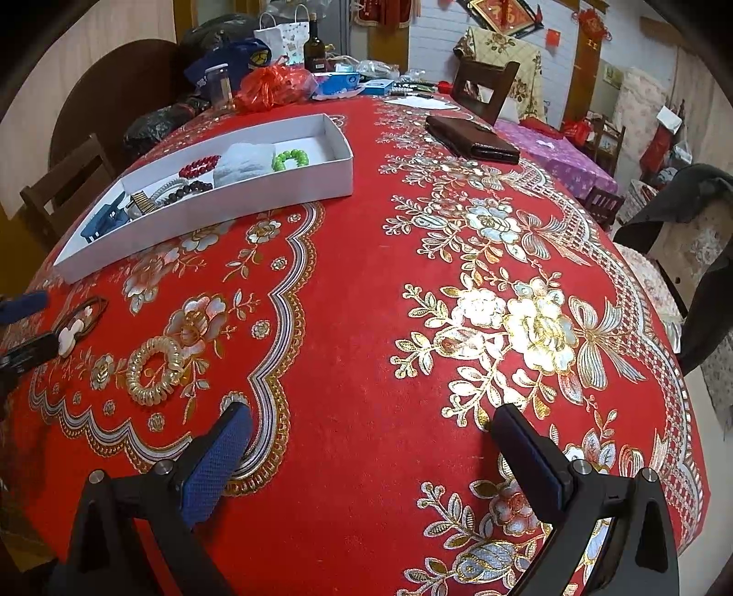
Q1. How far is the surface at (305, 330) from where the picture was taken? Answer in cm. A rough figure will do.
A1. The depth of the surface at (305, 330) is 14 centimetres.

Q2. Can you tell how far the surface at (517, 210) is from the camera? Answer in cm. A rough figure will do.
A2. Seen from the camera, the surface at (517, 210) lies at a depth of 21 centimetres.

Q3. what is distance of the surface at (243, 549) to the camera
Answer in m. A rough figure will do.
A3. In camera coordinates, the surface at (243, 549) has a depth of 0.08 metres.

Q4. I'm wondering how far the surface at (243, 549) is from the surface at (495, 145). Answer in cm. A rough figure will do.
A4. The distance from the surface at (495, 145) to the surface at (243, 549) is 43 centimetres.

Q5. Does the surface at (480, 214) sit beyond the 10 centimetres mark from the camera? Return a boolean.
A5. true

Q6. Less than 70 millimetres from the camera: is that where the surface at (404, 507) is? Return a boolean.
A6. false

